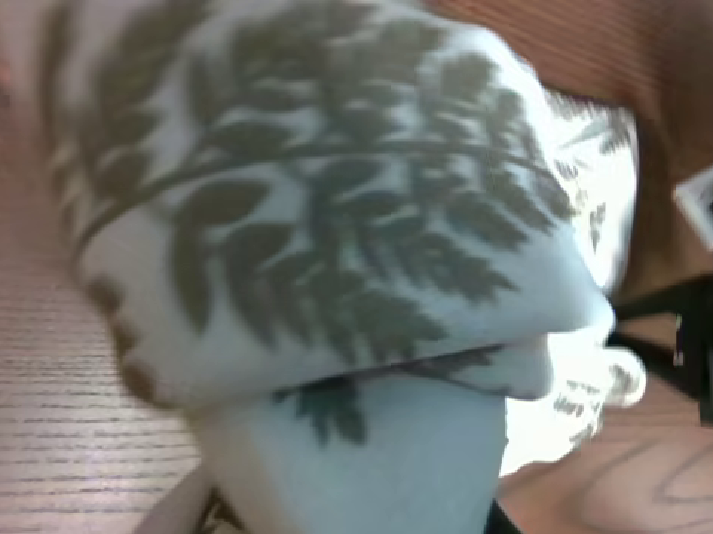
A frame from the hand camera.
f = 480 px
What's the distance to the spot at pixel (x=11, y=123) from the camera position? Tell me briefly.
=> Close to 20.3cm.
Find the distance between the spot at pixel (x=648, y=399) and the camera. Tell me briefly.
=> Approximately 36.3cm.
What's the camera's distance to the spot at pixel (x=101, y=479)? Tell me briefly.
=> It's about 22.7cm away.
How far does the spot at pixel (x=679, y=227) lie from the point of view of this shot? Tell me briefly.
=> 35.5cm, roughly.
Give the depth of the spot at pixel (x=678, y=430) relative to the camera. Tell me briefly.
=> It's roughly 38.0cm from the lens.
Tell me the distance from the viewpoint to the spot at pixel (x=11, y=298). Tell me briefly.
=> The spot at pixel (x=11, y=298) sits about 20.9cm away.
